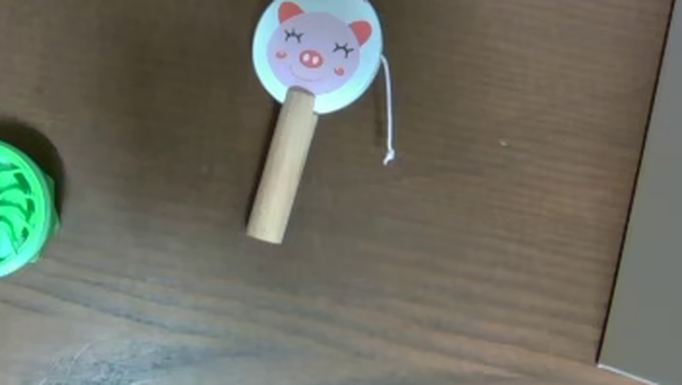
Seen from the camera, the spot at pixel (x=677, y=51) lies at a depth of 29.2 centimeters.
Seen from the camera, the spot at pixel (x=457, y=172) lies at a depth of 27.8 centimeters.
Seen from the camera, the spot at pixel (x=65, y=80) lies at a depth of 24.4 centimeters.
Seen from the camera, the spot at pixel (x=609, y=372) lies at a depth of 28.9 centimeters.
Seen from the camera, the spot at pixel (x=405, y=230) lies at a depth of 27.2 centimeters.
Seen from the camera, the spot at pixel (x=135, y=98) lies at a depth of 25.0 centimeters.
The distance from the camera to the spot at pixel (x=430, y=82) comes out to 27.7 centimeters.
